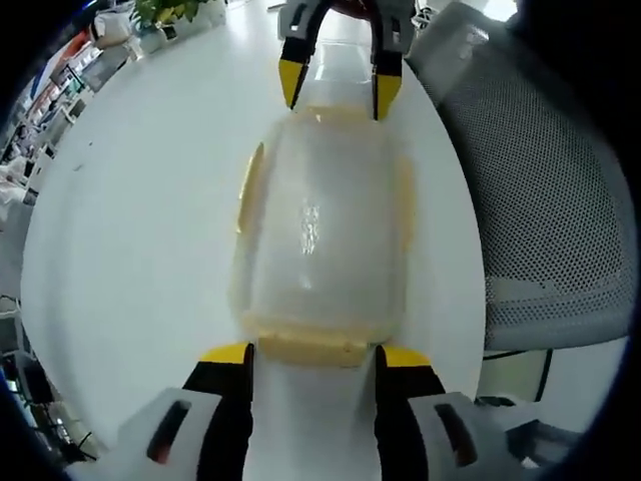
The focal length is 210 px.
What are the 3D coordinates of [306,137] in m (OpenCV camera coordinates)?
(-0.009, -0.094, 0.165)

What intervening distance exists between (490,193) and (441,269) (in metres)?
0.110

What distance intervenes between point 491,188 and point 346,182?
155 millimetres

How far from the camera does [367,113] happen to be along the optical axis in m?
0.174

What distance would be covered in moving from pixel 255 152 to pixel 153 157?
5.18 inches

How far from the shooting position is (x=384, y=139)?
0.165m

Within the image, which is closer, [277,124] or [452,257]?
[452,257]

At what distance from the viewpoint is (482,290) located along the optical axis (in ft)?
0.433

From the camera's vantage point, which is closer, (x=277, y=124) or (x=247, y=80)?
(x=277, y=124)

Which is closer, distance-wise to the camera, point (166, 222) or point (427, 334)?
point (427, 334)

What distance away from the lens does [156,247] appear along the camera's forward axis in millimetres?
142

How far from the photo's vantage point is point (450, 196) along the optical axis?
0.152 meters

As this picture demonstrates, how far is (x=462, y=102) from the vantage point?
178mm

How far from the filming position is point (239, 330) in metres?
0.127

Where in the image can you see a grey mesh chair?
(551, 200)

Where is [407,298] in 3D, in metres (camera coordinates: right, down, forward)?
(0.060, 0.034, 0.132)

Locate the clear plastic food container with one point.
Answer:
(326, 225)

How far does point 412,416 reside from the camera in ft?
0.141

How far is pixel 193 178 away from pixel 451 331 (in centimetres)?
24.2
